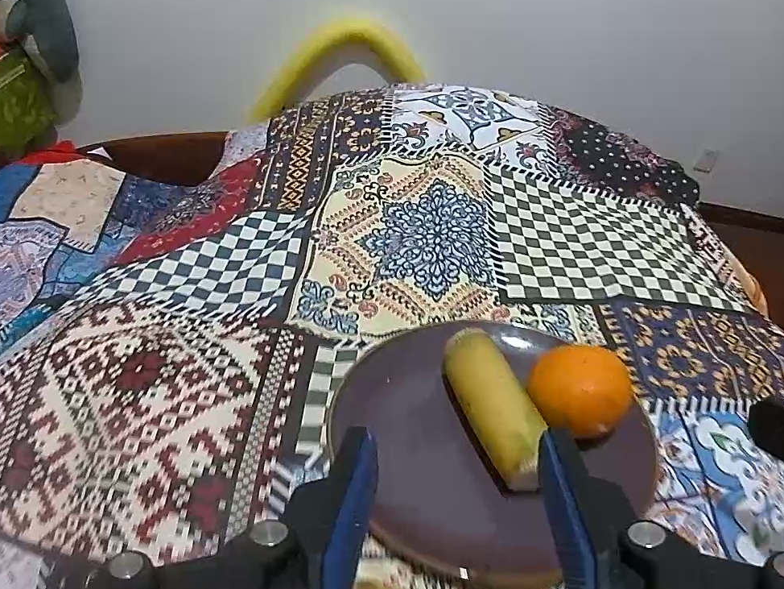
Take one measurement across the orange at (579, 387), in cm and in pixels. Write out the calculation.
True size ≈ 6.2 cm
Opposite edges: (540, 357), (621, 420)
Size in pixels = √((621 − 540)² + (420 − 357)²) = 103 px
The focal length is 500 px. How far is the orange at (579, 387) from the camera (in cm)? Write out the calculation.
Distance from the camera = focal length × true size ÷ size in pixels = 500 × 6.2 ÷ 103 = 30.1 cm
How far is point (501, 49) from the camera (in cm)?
127.0
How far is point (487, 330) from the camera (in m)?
0.348
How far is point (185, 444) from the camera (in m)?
0.234
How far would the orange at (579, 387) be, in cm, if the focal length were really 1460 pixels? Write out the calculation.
Distance from the camera = focal length × true size ÷ size in pixels = 1460 × 6.2 ÷ 103 = 87.9 cm
